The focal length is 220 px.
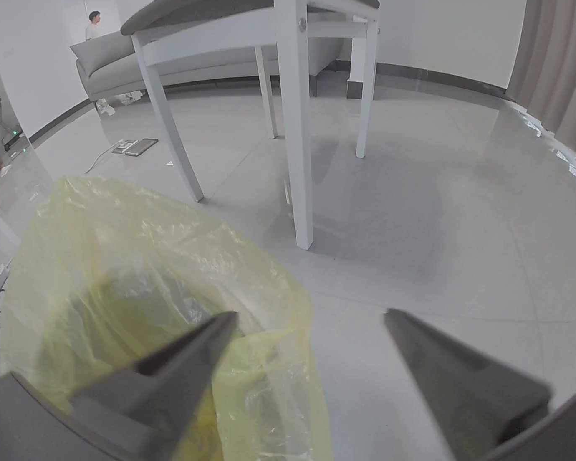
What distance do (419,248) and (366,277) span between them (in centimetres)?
13.6

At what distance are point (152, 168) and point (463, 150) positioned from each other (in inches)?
45.69

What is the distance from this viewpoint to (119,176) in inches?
28.52

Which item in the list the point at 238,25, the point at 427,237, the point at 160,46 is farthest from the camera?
the point at 427,237

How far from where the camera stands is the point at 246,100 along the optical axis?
1.084m

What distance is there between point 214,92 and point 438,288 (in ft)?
5.452

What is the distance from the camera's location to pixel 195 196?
0.549 metres

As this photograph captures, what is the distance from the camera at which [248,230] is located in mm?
481

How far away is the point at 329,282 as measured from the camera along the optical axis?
1.257 ft

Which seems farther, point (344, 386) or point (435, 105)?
point (435, 105)

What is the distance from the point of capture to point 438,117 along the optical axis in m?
0.795

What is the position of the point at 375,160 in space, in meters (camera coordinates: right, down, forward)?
(0.263, -0.209, 0.599)

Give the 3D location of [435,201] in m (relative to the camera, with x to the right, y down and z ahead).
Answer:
(0.373, -0.067, 0.471)

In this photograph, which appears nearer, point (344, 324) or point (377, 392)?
point (377, 392)

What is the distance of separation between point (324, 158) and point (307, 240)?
328 mm

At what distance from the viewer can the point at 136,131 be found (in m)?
1.011

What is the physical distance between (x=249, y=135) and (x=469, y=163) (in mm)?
809

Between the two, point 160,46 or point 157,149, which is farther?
point 157,149

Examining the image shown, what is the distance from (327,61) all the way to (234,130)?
2.317ft

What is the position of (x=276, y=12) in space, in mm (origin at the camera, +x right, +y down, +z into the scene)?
(-17, -210, 148)

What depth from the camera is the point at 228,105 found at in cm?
105.9

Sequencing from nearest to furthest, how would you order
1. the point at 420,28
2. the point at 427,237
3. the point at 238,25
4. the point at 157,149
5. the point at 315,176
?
the point at 238,25
the point at 427,237
the point at 315,176
the point at 157,149
the point at 420,28

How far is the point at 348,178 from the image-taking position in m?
0.559
